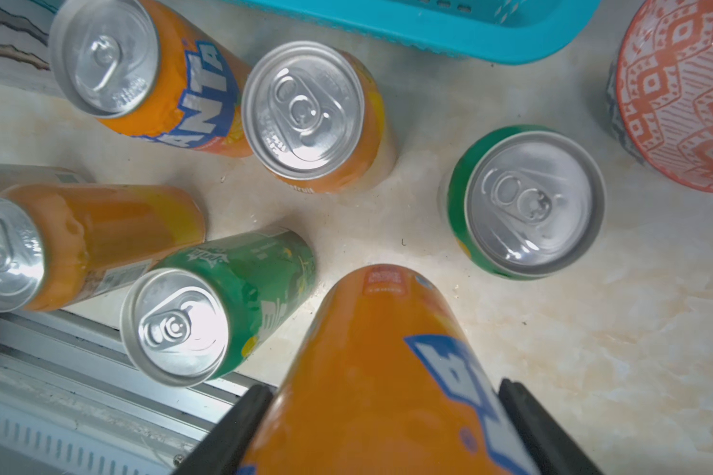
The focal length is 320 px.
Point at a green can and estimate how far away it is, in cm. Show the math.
Position in the image: (216, 296)
Opposite edges: (177, 252), (256, 346)
Size in the image = sqrt((256 - 177)^2 + (346 - 252)^2) = 123 px
Physical size: about 5.9 cm
Depth = focal length * physical size / size in the image = 320 * 5.9 / 123 = 15.3 cm
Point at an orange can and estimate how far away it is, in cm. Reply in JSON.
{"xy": [142, 71], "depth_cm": 14.3}
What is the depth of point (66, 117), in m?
0.276
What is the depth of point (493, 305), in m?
0.243
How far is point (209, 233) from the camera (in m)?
0.269
